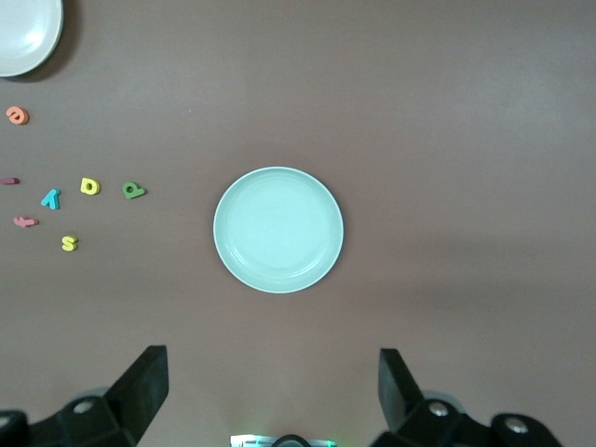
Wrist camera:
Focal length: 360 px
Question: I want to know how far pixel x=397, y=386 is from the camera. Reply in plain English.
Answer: Close to 4.7 inches.

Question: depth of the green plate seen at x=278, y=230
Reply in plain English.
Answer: I'd estimate 22.5 inches.

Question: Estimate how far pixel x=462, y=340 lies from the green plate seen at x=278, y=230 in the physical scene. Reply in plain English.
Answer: The distance is about 14.2 inches.

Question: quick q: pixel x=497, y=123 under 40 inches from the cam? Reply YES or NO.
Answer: YES.

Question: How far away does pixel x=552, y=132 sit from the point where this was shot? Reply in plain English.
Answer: 20.8 inches, roughly.

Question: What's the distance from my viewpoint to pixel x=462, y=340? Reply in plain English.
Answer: About 23.8 inches.

